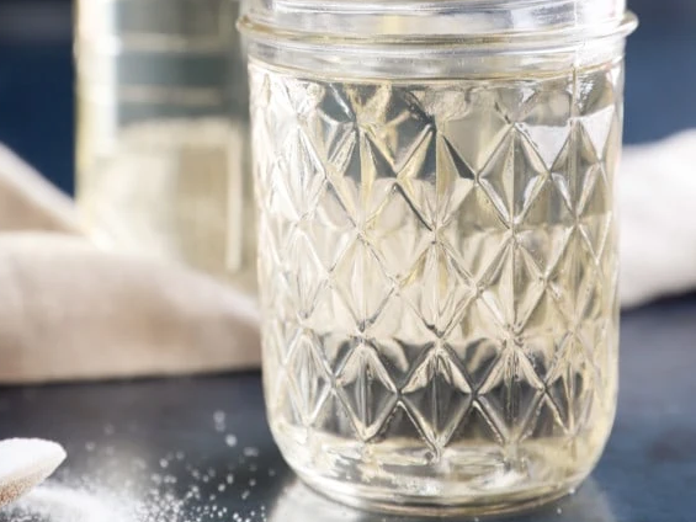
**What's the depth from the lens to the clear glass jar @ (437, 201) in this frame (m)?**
0.459 meters

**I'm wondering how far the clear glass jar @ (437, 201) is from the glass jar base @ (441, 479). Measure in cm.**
4.9 centimeters

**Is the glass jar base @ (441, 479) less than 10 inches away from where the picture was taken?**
no

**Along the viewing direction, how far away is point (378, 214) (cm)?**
46.3 centimeters

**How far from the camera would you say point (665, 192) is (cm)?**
62.1 centimeters

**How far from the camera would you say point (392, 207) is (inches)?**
18.2 inches

